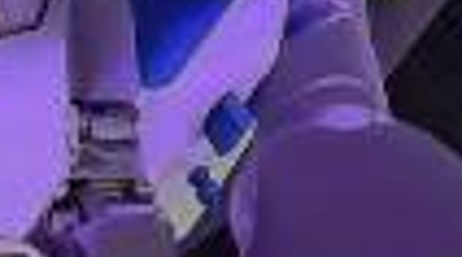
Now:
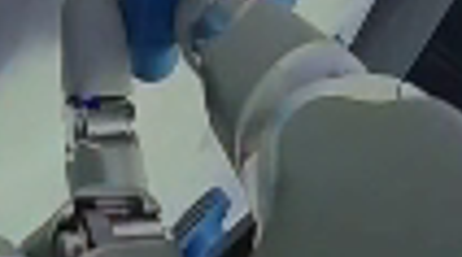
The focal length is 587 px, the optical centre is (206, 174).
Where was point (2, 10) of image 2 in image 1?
out of view
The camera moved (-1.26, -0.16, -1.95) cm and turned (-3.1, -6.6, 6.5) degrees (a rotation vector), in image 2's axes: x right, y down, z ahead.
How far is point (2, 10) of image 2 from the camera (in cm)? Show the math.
Match in image 1: out of view, so can't triangulate
Estimated depth ≈ 12.5 cm
